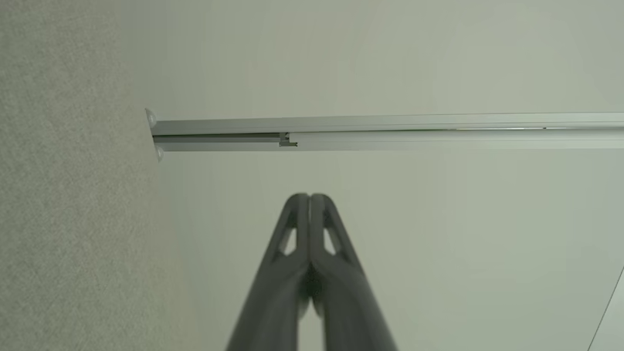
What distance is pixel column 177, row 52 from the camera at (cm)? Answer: 65.7 centimetres
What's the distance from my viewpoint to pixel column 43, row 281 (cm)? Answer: 21.9 centimetres
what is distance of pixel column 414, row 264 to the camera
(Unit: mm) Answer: 877 millimetres
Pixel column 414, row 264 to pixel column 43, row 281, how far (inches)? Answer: 30.8 inches
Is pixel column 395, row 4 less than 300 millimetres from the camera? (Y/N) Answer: N
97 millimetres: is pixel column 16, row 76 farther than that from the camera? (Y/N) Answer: Y
